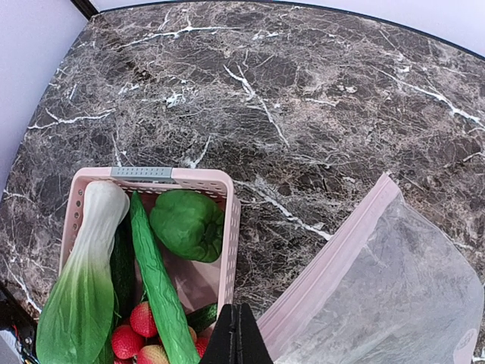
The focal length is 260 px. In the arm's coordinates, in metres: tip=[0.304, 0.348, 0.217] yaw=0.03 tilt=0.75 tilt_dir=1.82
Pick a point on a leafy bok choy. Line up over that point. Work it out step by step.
Leafy bok choy: at (76, 318)
Going straight down, the gripper lands at: (272, 276)
Gap right in the picture ≈ -0.182 m
Gap up in the picture ≈ -0.049 m
Picture right, in the arm's axes = (cos(yaw), sin(yaw)) = (cos(0.03), sin(0.03)) = (1.000, 0.030)
Picture up, in the arm's axes = (-sin(yaw), cos(yaw)) = (-0.030, 1.000)
Move = gap right × picture right + gap up × picture up = -0.182 × (1.000, 0.030) + (-0.049) × (-0.030, 1.000) = (-0.181, -0.054) m
Goal = tip + move = (0.304, 0.348) + (-0.181, -0.054) = (0.123, 0.294) m
Length of the move = √((-0.181)² + (-0.054)²) = 0.189 m
Lined up already (within 0.02 m)? 0.189 ≥ 0.02, so no
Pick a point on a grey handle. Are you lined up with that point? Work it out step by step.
Grey handle: at (129, 174)
Going straight down, the gripper lands at: (272, 276)
Gap right in the picture ≈ -0.143 m
Gap up in the picture ≈ 0.107 m
Picture right, in the arm's axes = (cos(yaw), sin(yaw)) = (cos(0.03), sin(0.03)) = (1.000, 0.030)
Picture up, in the arm's axes = (-sin(yaw), cos(yaw)) = (-0.030, 1.000)
Move = gap right × picture right + gap up × picture up = -0.143 × (1.000, 0.030) + 0.107 × (-0.030, 1.000) = (-0.146, 0.103) m
Goal = tip + move = (0.304, 0.348) + (-0.146, 0.103) = (0.158, 0.451) m
Length of the move = √((-0.146)² + 0.103²) = 0.179 m
Lined up (within 0.02 m)? 0.179 ≥ 0.02, so no
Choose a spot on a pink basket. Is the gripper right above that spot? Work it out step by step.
Pink basket: at (202, 283)
Going straight down, the gripper lands at: (272, 276)
Gap right in the picture ≈ -0.084 m
Gap up in the picture ≈ -0.010 m
Picture right, in the arm's axes = (cos(yaw), sin(yaw)) = (cos(0.03), sin(0.03)) = (1.000, 0.030)
Picture up, in the arm's axes = (-sin(yaw), cos(yaw)) = (-0.030, 1.000)
Move = gap right × picture right + gap up × picture up = -0.084 × (1.000, 0.030) + (-0.010) × (-0.030, 1.000) = (-0.084, -0.013) m
Goal = tip + move = (0.304, 0.348) + (-0.084, -0.013) = (0.220, 0.335) m
Length of the move = √((-0.084)² + (-0.013)²) = 0.085 m
Lined up (within 0.02 m)? 0.085 ≥ 0.02, so no
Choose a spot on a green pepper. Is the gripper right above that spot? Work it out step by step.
Green pepper: at (186, 219)
Going straight down, the gripper lands at: (272, 276)
Gap right in the picture ≈ -0.078 m
Gap up in the picture ≈ 0.059 m
Picture right, in the arm's axes = (cos(yaw), sin(yaw)) = (cos(0.03), sin(0.03)) = (1.000, 0.030)
Picture up, in the arm's axes = (-sin(yaw), cos(yaw)) = (-0.030, 1.000)
Move = gap right × picture right + gap up × picture up = -0.078 × (1.000, 0.030) + 0.059 × (-0.030, 1.000) = (-0.080, 0.057) m
Goal = tip + move = (0.304, 0.348) + (-0.080, 0.057) = (0.224, 0.405) m
Length of the move = √((-0.080)² + 0.057²) = 0.098 m
Lined up (within 0.02 m)? 0.098 ≥ 0.02, so no
